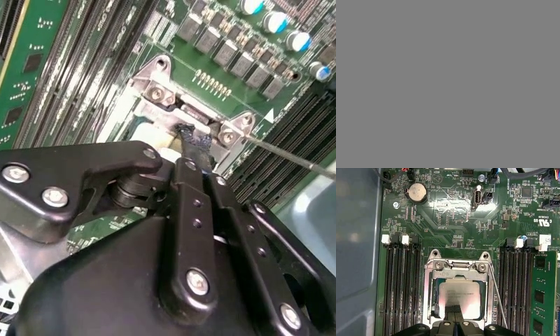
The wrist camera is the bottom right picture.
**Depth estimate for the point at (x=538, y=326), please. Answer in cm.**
15.0 cm

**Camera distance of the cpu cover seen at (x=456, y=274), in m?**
0.160 m

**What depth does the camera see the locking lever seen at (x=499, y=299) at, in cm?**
16.5 cm

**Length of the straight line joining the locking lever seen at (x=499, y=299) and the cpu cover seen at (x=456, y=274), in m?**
0.055 m

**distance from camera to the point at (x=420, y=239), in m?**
0.167 m

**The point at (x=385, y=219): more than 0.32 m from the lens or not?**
no

